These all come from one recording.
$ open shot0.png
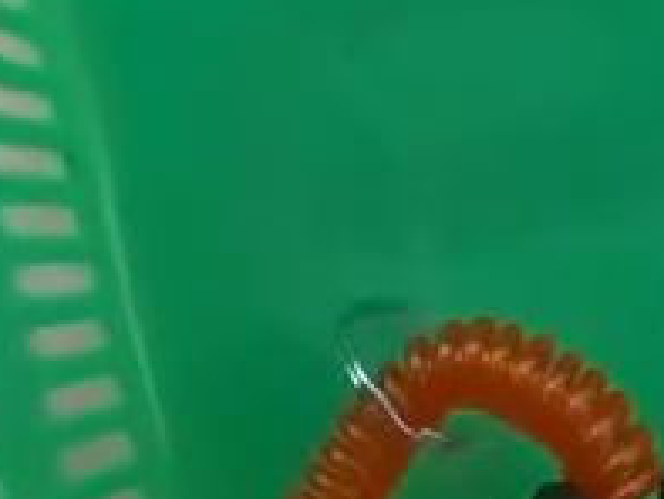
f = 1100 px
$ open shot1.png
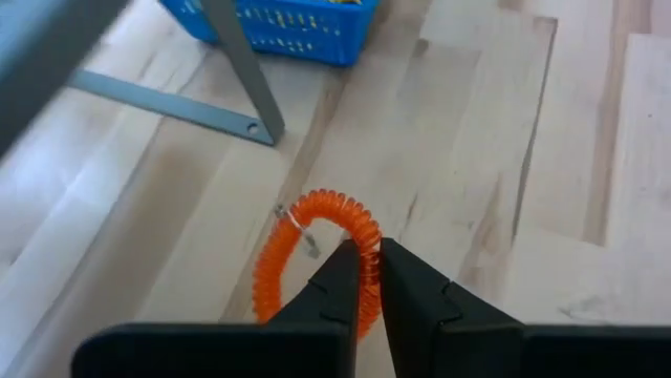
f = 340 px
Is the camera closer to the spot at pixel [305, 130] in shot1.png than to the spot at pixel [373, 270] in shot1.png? no
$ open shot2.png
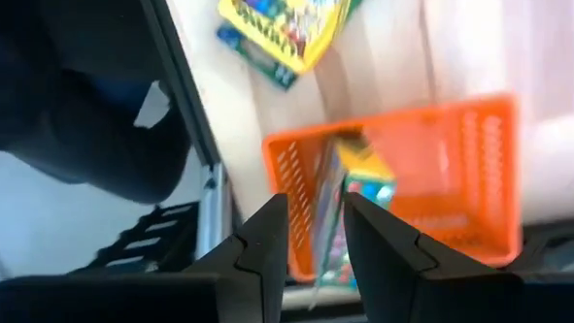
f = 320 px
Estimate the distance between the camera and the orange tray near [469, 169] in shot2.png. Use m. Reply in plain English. About 0.235 m from the camera.
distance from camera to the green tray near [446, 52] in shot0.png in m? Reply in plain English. About 0.136 m.
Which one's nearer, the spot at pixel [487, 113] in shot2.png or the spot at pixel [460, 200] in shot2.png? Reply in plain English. That would be the spot at pixel [487, 113] in shot2.png.
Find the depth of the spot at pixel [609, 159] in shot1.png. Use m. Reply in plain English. Around 0.191 m.
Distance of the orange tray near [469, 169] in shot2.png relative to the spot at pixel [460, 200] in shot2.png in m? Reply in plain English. It comes to 0.029 m.
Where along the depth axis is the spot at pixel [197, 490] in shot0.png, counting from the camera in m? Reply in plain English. Looks like 0.142 m.
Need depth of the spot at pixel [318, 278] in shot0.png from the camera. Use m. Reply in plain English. The spot at pixel [318, 278] in shot0.png sits about 0.139 m away.
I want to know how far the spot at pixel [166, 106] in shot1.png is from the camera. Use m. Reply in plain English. Somewhere near 0.231 m.
